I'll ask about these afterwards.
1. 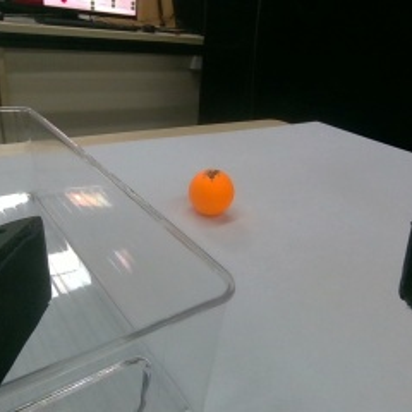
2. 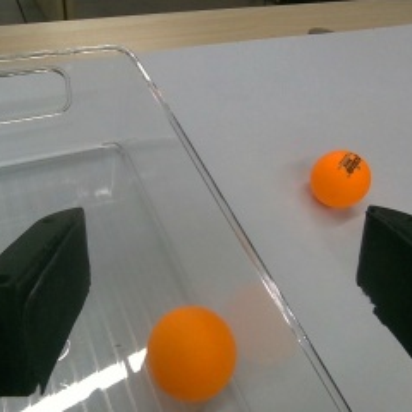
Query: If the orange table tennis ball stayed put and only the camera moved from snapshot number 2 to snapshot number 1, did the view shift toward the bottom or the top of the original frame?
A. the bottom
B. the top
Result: A
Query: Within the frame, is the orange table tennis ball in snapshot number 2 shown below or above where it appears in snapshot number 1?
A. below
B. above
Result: A
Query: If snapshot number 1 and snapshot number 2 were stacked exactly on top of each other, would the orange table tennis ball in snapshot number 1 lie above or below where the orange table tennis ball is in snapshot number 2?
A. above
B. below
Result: A
